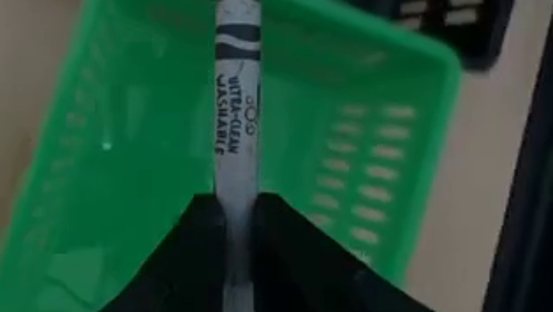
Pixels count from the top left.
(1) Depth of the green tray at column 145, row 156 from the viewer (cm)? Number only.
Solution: 20.3
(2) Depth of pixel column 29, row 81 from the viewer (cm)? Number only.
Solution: 18.8
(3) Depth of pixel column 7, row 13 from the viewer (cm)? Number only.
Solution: 18.4
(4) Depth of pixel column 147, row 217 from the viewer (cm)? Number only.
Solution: 20.4
